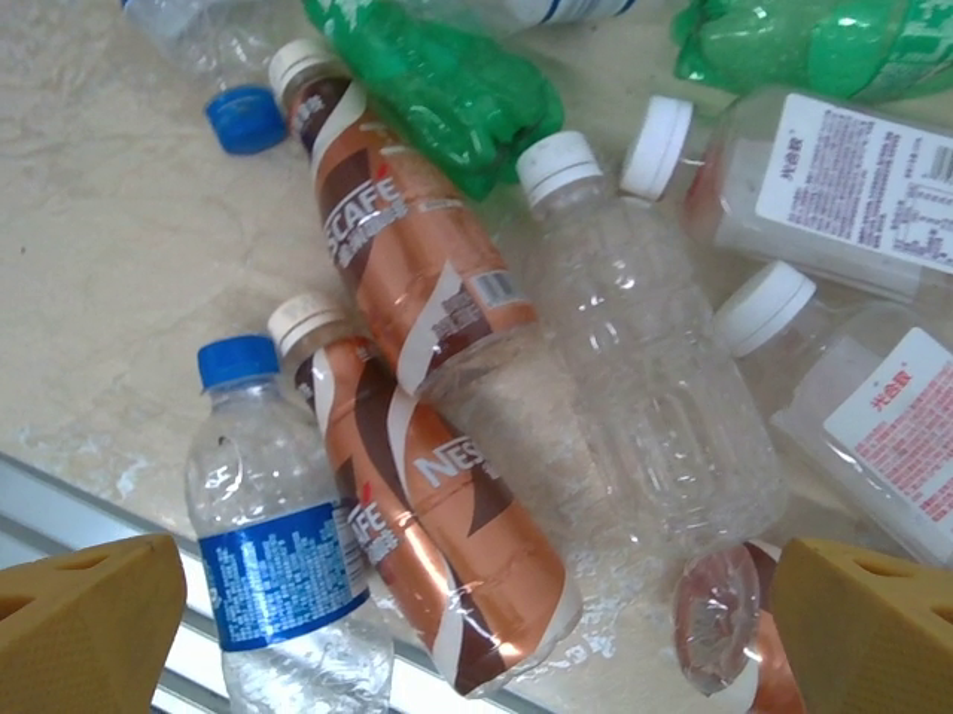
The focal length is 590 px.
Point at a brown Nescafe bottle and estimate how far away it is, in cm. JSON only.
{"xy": [471, 571], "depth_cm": 19.6}
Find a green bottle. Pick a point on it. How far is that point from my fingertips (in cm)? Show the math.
Where the fingertips would meet: at (477, 564), depth ≈ 9.4 cm
Green bottle: at (471, 103), depth ≈ 22.5 cm
Ahead = object depth - fingertip depth = 22.5 - 9.4 = 13.1 cm
Right of the fingertips ≈ -0.1 cm
Down from the fingertips ≈ -13.0 cm
Straight-line distance = √(ahead² + right² + down²) = √(13.1² + (-0.1)² + (-13.0)²) = 18.5 cm
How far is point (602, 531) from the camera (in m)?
0.255
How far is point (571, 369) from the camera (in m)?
0.220
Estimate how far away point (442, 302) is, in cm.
20.2
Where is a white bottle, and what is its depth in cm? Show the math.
Pixel: (852, 383)
Edge pixels: (811, 460), (935, 337)
Size in pixels = √((935 - 811)² + (460 - 337)²) = 175 px
Actual size ≈ 6.2 cm
Distance from the camera = focal length × actual size / size in pixels = 590 × 6.2 / 175 = 20.9 cm
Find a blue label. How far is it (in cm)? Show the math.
Pixel: (286, 576)
Edge pixels: (268, 521), (300, 634)
Size in pixels = √((300 - 268)² + (634 - 521)²) = 117 px
Actual size ≈ 4.0 cm
Distance from the camera = focal length × actual size / size in pixels = 590 × 4.0 / 117 = 20.2 cm
